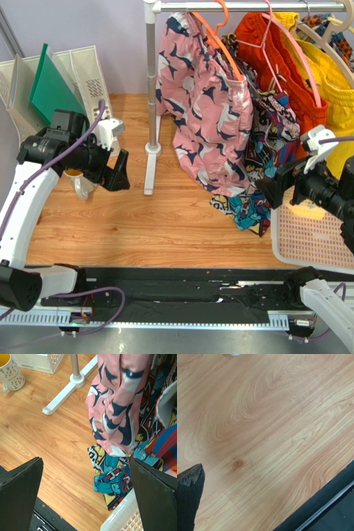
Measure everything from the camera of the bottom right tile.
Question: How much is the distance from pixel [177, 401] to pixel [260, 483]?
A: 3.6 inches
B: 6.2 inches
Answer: B

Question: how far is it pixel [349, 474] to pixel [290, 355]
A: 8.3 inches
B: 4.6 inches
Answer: A

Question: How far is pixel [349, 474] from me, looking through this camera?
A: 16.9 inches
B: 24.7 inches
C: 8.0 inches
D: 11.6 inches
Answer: A

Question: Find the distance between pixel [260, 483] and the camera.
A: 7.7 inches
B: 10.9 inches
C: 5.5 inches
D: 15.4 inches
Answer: D

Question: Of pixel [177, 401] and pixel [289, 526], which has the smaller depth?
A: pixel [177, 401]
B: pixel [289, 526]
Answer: A

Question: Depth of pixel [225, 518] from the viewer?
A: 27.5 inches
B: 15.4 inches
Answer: B

